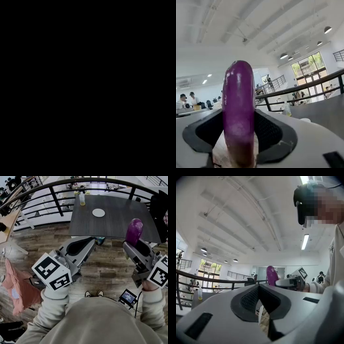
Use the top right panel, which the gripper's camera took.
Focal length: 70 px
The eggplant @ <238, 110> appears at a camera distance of 8.3 centimetres.
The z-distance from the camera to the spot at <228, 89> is 8.4 centimetres.
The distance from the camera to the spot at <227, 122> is 8.1 centimetres.
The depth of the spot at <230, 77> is 8.5 centimetres.
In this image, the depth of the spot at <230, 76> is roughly 8.5 centimetres.
